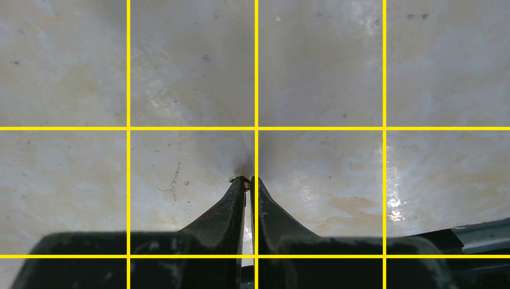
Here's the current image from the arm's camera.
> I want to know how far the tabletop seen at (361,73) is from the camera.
About 11.6cm
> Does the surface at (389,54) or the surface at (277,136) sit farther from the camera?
The surface at (277,136)
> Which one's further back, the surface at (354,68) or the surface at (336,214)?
The surface at (336,214)
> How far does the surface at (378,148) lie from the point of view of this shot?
About 13.8cm
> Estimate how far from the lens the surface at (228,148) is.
About 14.2cm
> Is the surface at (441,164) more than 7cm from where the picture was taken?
Yes
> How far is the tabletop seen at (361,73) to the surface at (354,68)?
About 0.4cm
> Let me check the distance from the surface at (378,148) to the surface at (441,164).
About 3.7cm
